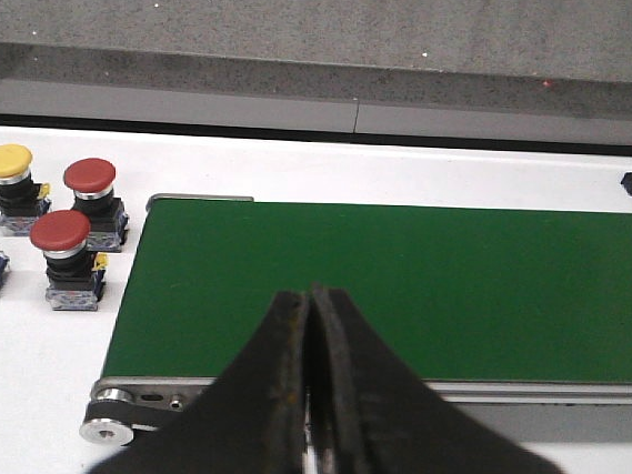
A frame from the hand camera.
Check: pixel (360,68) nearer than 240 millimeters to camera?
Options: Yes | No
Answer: No
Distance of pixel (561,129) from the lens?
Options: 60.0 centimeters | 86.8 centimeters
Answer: 60.0 centimeters
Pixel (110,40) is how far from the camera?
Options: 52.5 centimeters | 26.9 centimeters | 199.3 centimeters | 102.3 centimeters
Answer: 52.5 centimeters
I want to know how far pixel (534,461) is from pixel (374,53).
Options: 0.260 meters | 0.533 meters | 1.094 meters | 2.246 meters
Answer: 0.533 meters
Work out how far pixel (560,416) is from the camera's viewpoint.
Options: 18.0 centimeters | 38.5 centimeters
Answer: 38.5 centimeters
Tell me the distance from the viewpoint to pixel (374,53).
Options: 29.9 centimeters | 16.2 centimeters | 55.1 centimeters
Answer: 55.1 centimeters
